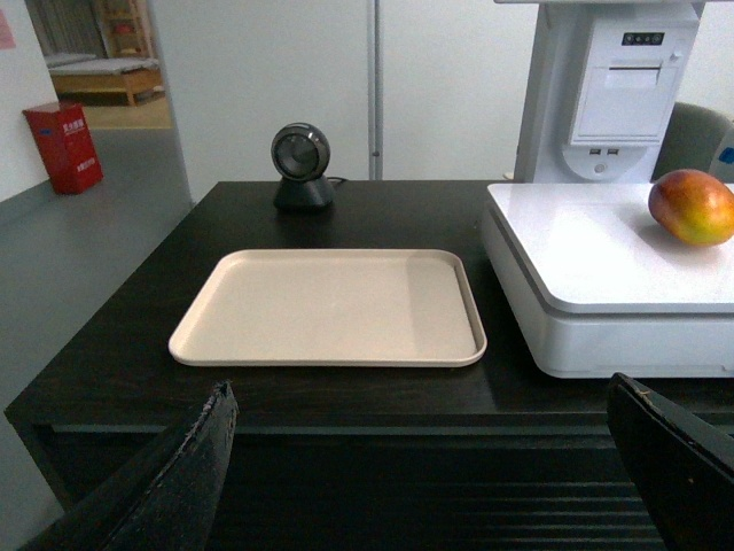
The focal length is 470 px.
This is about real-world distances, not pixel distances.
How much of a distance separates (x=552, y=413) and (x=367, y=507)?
0.178 metres

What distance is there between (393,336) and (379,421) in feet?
0.339

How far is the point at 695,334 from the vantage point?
36.2 cm

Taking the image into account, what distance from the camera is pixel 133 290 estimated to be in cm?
54.0

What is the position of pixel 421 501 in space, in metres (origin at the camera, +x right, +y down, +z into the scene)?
(0.038, 0.187, 0.400)

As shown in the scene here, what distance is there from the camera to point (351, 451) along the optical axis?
0.377 m

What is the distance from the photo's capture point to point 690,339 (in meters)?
0.364

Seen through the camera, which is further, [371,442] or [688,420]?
[371,442]

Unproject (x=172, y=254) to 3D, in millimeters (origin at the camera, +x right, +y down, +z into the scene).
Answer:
(-276, -43, 622)

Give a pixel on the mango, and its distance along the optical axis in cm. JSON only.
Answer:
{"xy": [692, 206], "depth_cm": 41.1}

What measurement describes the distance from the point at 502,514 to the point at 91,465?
0.366 metres

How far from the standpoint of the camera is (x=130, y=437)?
1.265ft

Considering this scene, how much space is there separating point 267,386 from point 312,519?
12.7 cm

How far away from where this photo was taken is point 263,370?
0.421 meters

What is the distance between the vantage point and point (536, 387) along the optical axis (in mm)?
398

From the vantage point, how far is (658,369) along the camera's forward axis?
1.231ft

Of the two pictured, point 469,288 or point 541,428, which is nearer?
point 541,428

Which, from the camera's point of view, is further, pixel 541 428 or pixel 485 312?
pixel 485 312
